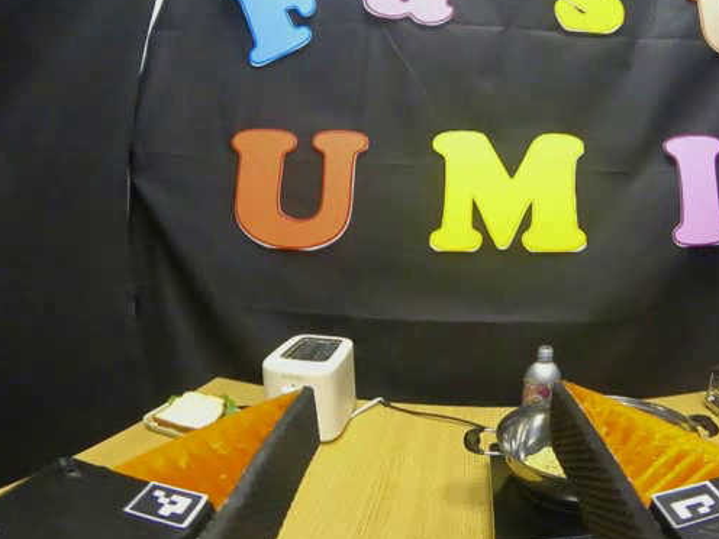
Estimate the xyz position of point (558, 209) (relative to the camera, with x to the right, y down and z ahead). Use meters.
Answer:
(0.420, -0.138, 0.908)

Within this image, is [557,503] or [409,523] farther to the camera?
[409,523]

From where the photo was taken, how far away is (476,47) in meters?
0.899

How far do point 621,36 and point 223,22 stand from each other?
38.56 inches

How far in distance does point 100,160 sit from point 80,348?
0.459 m

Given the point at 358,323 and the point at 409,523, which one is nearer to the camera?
the point at 409,523

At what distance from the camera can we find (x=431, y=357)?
988 mm

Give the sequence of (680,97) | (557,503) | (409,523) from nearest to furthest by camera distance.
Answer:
1. (557,503)
2. (409,523)
3. (680,97)

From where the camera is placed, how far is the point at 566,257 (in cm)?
92.0

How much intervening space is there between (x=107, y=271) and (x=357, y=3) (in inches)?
35.52

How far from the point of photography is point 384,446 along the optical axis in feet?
2.372

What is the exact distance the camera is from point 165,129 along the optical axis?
3.224 ft

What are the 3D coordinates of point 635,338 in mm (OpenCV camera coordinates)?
(607, 201, 906)

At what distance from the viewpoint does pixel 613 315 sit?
91.1 cm

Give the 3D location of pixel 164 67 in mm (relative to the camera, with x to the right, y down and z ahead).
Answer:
(-502, -525, 964)

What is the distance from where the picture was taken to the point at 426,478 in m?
0.617

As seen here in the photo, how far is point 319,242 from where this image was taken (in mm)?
993

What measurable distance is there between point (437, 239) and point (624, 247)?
16.30 inches

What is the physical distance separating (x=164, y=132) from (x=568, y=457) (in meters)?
1.094

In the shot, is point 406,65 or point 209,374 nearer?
point 406,65

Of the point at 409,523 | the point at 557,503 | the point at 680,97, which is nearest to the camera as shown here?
the point at 557,503

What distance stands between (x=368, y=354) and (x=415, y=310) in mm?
151

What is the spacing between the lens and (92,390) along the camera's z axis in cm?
88.4
